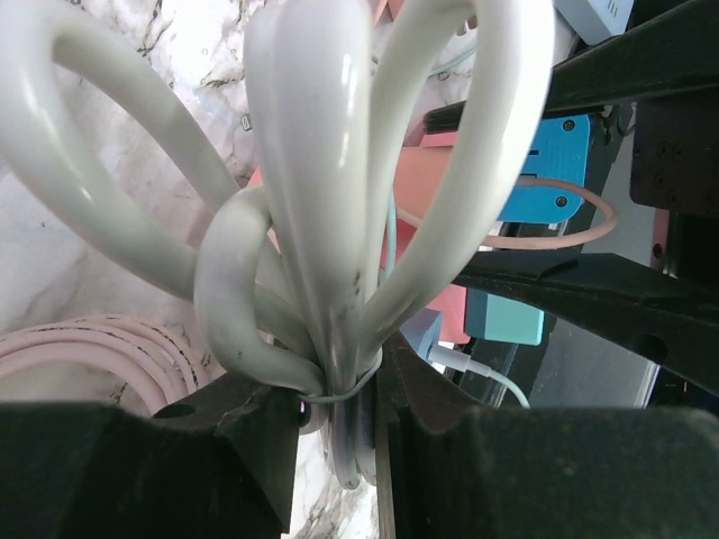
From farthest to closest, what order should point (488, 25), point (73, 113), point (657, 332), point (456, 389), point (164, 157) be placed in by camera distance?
point (164, 157)
point (73, 113)
point (657, 332)
point (456, 389)
point (488, 25)

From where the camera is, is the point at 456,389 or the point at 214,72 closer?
the point at 456,389

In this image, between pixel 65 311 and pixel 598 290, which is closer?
pixel 598 290

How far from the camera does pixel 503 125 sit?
61 millimetres

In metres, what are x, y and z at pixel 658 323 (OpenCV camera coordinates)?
(0.080, 0.013, 0.118)

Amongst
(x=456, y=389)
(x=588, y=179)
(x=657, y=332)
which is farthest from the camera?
(x=588, y=179)

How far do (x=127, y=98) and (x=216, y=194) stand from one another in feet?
0.082

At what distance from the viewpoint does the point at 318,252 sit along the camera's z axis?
7.7 cm

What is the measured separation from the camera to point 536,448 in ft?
0.106

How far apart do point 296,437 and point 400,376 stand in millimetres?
39

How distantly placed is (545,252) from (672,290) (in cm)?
4.8

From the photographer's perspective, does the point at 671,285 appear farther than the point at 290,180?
Yes

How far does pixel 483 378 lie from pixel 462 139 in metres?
0.350

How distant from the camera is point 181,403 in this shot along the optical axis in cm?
7.8

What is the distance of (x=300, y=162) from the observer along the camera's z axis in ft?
0.218

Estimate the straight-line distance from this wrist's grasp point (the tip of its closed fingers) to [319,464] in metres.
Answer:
0.162

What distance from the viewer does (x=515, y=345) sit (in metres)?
0.408

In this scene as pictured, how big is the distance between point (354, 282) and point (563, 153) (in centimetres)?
20.0

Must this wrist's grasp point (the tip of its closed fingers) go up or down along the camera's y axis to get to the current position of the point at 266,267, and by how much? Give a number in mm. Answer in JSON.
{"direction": "up", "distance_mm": 20}

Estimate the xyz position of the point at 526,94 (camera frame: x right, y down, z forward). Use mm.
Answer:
(23, -25, 60)

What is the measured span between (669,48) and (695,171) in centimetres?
4.7

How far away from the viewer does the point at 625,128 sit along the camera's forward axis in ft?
1.544

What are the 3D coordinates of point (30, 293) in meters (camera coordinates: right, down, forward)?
(-0.123, 0.007, 0.161)

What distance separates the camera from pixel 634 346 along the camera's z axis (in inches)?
4.91

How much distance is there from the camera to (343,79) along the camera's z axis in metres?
0.061

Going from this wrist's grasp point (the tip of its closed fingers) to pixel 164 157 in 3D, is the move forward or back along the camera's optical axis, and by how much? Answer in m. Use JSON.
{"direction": "forward", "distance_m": 0.033}

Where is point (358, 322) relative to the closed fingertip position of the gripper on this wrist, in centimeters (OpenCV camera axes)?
(0.6, -0.9, -5.9)
